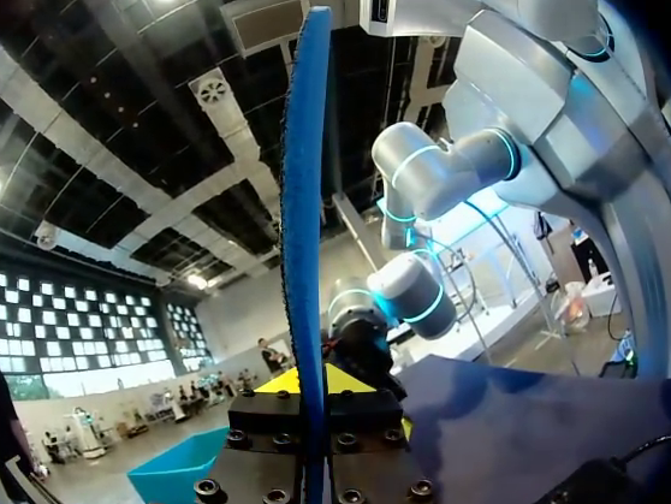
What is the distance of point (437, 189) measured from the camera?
38.7cm

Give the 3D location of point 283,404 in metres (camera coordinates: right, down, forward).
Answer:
(-0.017, 0.052, 0.074)

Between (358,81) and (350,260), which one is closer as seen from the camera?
(358,81)

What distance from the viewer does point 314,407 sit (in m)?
0.073

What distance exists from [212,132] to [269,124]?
1350 mm

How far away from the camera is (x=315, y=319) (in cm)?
6.8

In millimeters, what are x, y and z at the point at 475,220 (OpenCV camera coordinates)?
(1116, -261, 1799)

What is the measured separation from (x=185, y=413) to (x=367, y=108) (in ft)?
33.525

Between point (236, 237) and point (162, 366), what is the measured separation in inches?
199.55

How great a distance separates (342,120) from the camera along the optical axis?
18.830 feet

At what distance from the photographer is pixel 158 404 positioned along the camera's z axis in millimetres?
5129

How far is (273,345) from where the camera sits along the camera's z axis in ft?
24.230

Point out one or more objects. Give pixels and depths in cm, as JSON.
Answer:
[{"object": "insole", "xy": [304, 249], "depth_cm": 5.9}]

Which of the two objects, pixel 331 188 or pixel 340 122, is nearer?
pixel 340 122

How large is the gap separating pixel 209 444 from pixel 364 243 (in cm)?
714.1

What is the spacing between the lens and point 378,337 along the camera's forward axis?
1.127ft

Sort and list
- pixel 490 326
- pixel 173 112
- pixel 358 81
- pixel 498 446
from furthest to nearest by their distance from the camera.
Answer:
pixel 358 81 → pixel 173 112 → pixel 490 326 → pixel 498 446

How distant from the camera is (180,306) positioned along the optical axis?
7987 mm
